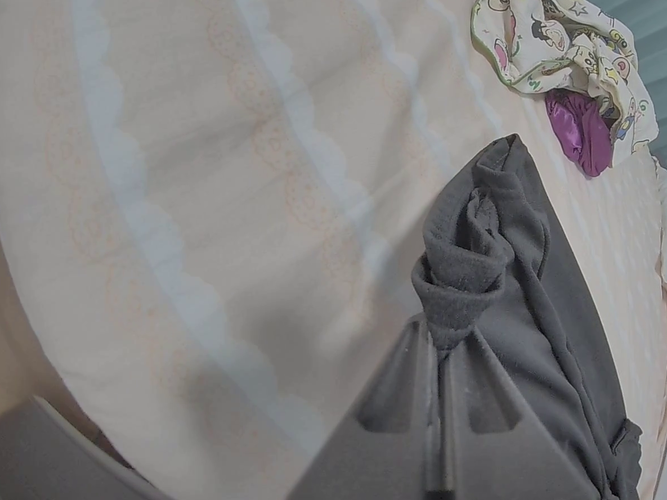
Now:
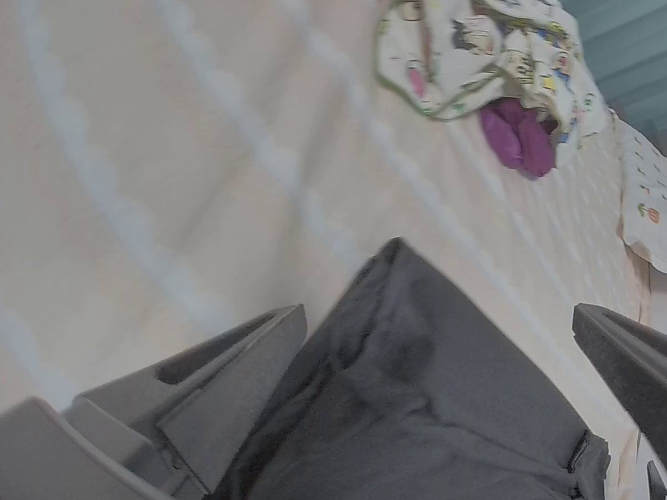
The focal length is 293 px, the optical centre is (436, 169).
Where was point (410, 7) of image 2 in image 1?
[497, 0]
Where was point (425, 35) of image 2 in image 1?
[510, 22]
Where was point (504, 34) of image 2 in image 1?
[572, 37]
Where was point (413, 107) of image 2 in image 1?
[497, 74]
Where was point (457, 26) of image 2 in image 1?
[535, 21]
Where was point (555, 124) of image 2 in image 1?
[616, 114]
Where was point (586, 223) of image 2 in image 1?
[630, 243]
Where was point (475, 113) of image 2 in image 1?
[545, 98]
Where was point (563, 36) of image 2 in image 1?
[623, 44]
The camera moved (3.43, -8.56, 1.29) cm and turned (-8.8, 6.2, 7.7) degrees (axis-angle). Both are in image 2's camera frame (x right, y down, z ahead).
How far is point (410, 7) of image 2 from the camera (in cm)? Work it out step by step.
In image 1: (497, 0)
Lens distortion: too large to triangulate
Estimated depth: about 25.9 cm
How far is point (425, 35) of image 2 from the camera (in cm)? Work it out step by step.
In image 1: (510, 22)
Lens distortion: too large to triangulate
Estimated depth: about 25.6 cm
